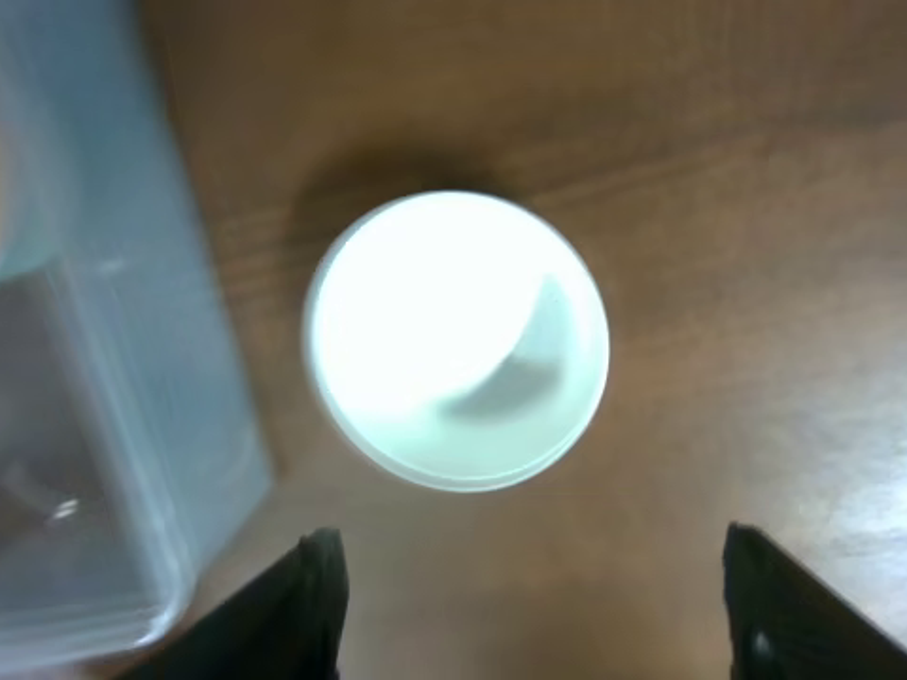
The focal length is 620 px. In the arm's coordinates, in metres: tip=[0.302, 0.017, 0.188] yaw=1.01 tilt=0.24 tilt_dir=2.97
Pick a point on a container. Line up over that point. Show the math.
Container: at (97, 473)
Spot straight below the gripper: (563, 329)
Gap right in the picture: about -0.255 m
Gap up in the picture: about -0.090 m
Picture right, in the arm's axes = (cos(yaw), sin(yaw)) = (cos(1.01), sin(1.01)) = (0.532, 0.847)
Picture up, in the arm's axes = (-sin(yaw), cos(yaw)) = (-0.847, 0.532)
Move = gap right * picture right + gap up * picture up = -0.255 * (0.532, 0.847) + (-0.090) * (-0.847, 0.532) = (-0.059, -0.264) m
Goal = tip + move = (0.302, 0.017) + (-0.059, -0.264) = (0.243, -0.247) m
Length of the move = sqrt((-0.059)^2 + (-0.264)^2) = 0.271 m
Already lined up (within 0.02 m)? 0.271 >= 0.02, so no
